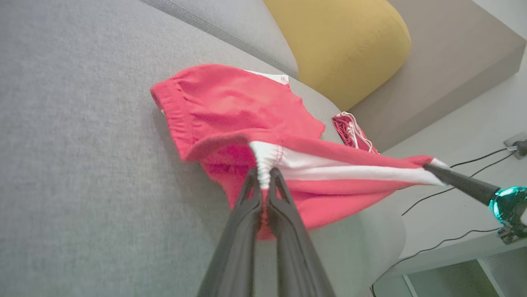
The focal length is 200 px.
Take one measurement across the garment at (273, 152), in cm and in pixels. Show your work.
Physical span ≈ 20.8 cm
Opposite edges: (151, 89), (372, 203)
Apparent span = √((372 - 151)² + (203 - 89)²) = 249 px
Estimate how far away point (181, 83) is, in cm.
19.1
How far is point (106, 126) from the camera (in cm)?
15.2
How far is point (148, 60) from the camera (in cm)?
21.6
